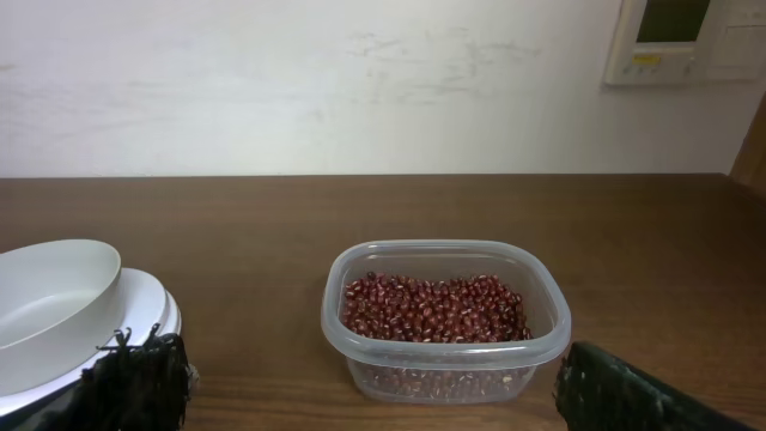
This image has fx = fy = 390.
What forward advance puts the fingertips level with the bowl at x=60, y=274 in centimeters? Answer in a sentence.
The remaining forward travel before the fingers are even with the bowl at x=60, y=274 is 18.6 cm.

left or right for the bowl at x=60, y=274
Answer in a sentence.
Relative to the gripper, the bowl at x=60, y=274 is on the left.

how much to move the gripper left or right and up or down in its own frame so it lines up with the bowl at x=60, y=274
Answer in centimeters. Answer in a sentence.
In the gripper's frame, pointing the fingers straight at the bowl at x=60, y=274 calls for a shift of 25.6 cm left and 10.0 cm down.

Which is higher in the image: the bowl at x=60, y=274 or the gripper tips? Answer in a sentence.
In the image, the bowl at x=60, y=274 appears higher than the gripper tips.

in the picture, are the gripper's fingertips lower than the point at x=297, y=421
No.

